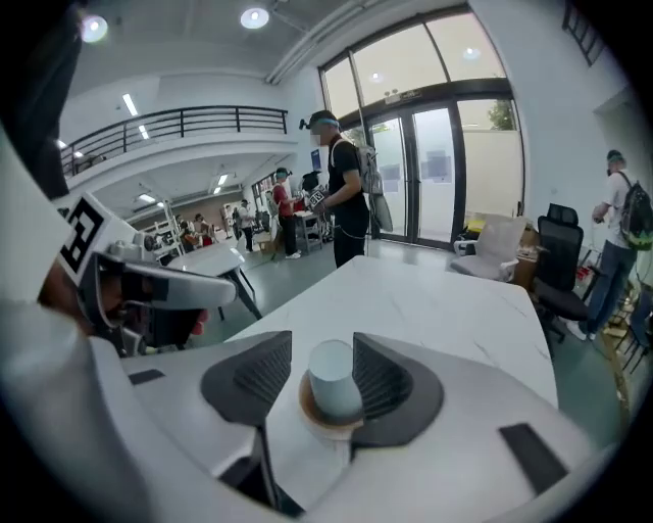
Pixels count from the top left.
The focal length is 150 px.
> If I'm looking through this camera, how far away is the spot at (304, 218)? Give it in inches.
106.3in.
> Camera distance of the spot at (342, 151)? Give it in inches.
34.4in.
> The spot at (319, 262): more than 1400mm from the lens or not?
Yes.
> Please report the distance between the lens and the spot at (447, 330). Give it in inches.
10.8in.
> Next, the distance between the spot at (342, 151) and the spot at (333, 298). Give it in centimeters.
91.0cm.
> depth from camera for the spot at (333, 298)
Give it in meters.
0.461m.
